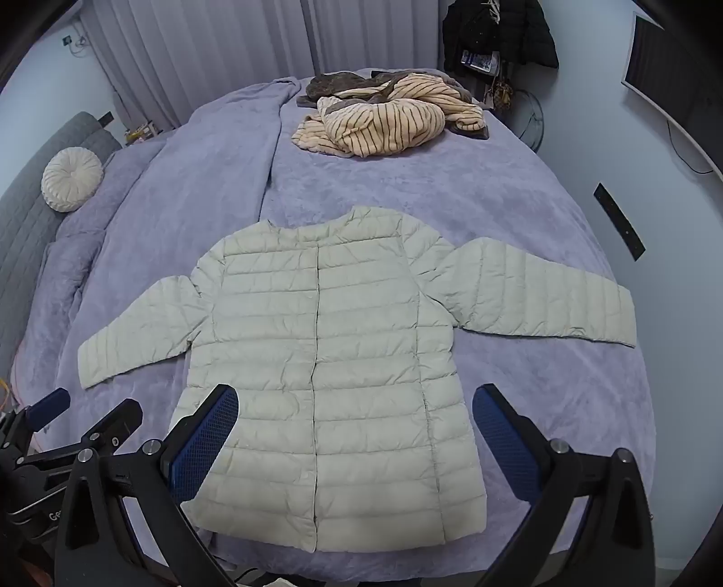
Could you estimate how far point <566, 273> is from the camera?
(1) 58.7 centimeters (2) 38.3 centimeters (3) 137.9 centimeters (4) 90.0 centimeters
(2)
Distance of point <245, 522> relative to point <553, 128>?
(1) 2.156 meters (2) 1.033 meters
(1)
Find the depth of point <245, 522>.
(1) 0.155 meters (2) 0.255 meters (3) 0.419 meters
(2)
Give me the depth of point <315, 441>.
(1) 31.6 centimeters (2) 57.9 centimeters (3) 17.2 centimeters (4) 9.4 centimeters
(1)
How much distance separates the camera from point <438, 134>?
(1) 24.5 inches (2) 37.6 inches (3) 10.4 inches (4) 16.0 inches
(1)
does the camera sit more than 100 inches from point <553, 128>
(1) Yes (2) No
(2)
